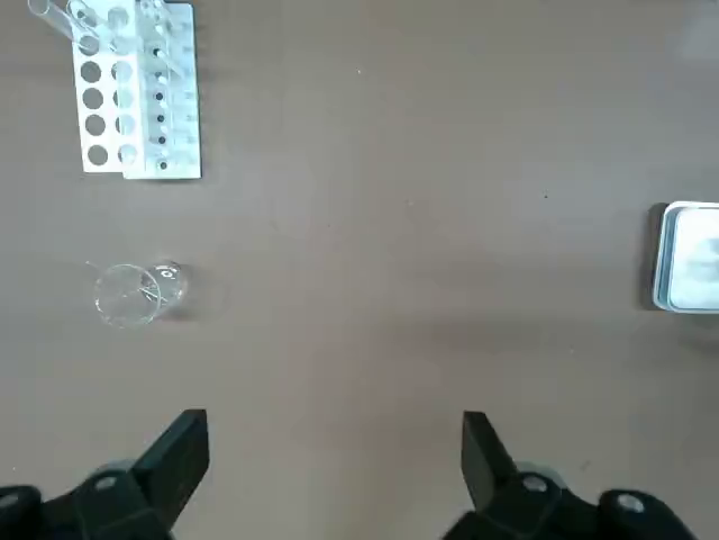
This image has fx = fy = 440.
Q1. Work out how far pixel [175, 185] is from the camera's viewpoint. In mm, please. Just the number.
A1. 584

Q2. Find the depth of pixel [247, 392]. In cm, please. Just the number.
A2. 62.1

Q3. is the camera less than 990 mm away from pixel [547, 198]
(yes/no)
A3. Yes.

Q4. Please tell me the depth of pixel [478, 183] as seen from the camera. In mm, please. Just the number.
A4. 590

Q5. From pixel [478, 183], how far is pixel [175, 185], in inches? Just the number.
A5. 16.1

